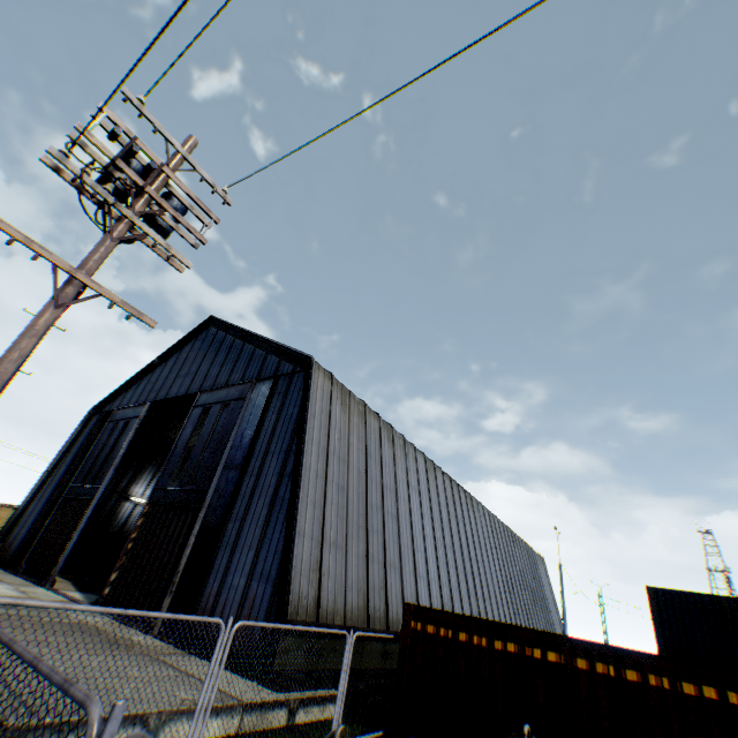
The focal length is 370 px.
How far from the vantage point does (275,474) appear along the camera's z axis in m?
14.3

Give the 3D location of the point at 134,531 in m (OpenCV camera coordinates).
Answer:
(-10.82, 7.47, 17.02)

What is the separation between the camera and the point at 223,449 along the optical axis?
16719 mm

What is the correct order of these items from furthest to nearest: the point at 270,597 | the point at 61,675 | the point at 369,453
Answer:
the point at 369,453
the point at 270,597
the point at 61,675

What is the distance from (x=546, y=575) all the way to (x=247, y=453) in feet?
151

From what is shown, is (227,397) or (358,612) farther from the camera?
(227,397)

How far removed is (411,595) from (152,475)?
85.6 feet

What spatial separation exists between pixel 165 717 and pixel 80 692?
6957mm

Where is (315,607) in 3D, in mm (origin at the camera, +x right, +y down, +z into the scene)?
(-1676, 7441, 11531)

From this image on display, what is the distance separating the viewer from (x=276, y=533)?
12.7 meters

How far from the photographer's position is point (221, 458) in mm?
16281

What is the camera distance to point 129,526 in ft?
102

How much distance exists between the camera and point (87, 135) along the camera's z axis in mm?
5621

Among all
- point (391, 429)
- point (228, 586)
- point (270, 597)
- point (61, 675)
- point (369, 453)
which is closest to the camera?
point (61, 675)

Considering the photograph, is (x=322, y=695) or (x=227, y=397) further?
(x=227, y=397)

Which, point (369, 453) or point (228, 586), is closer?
point (228, 586)

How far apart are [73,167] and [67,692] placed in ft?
20.8

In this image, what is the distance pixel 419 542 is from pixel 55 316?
18503mm

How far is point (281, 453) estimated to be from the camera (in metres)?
14.7

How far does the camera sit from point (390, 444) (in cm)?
2028

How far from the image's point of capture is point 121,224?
5898 millimetres

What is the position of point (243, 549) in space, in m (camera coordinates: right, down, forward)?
(-4.43, 6.40, 13.08)

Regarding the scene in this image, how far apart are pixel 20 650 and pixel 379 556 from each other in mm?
14558
